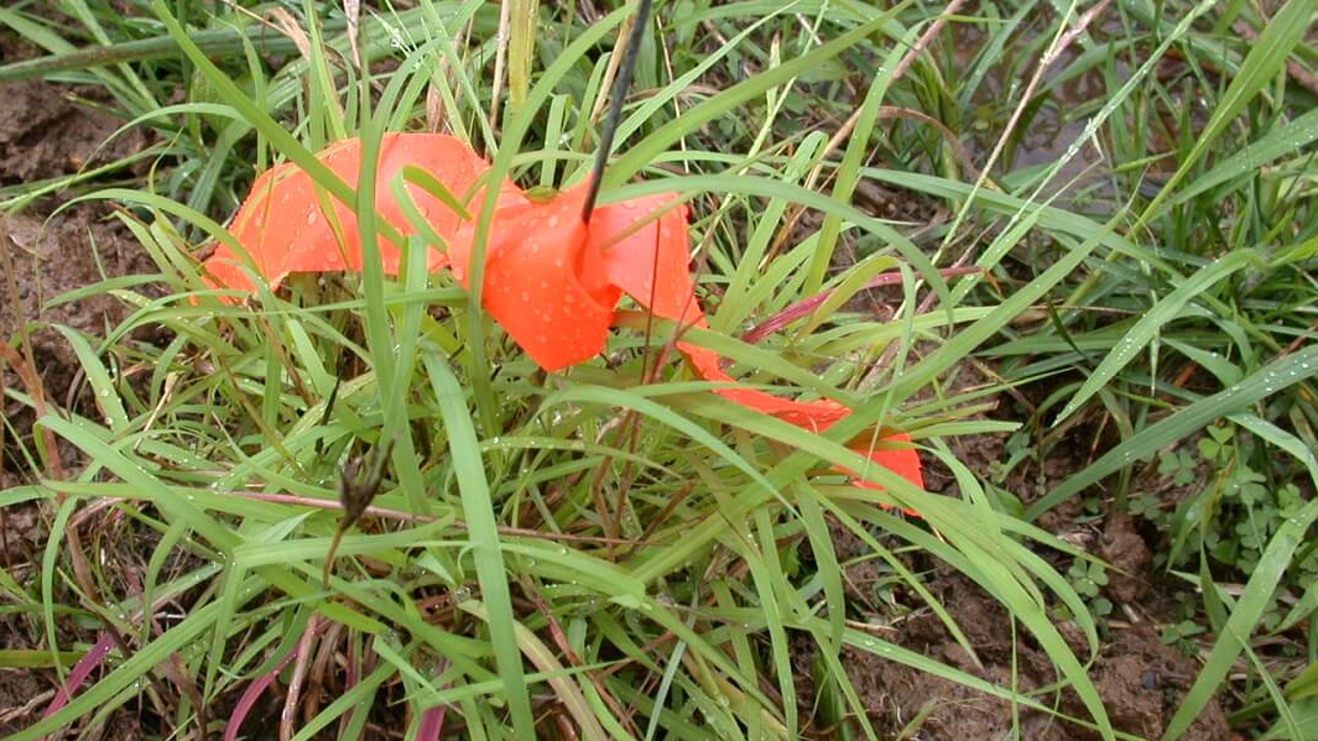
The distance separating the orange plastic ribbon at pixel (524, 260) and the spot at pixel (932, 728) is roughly 20.1 centimetres.
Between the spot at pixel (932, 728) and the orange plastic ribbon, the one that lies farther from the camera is the spot at pixel (932, 728).
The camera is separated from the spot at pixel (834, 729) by 53.2 centimetres.
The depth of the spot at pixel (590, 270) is 43.9 centimetres.
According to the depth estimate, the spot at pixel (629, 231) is 43.4 centimetres from the camera.
